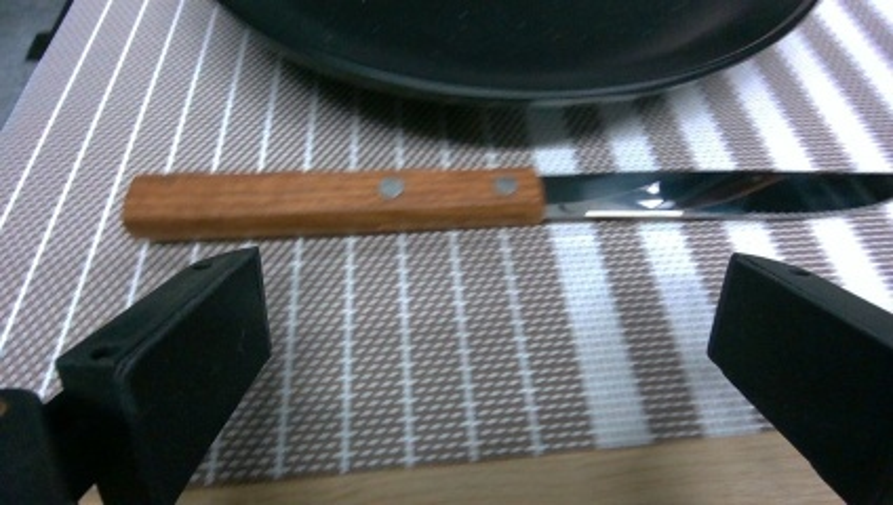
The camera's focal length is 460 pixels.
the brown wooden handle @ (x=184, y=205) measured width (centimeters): 1.5
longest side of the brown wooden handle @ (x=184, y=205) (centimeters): 9.7
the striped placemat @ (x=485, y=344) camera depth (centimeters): 10.2
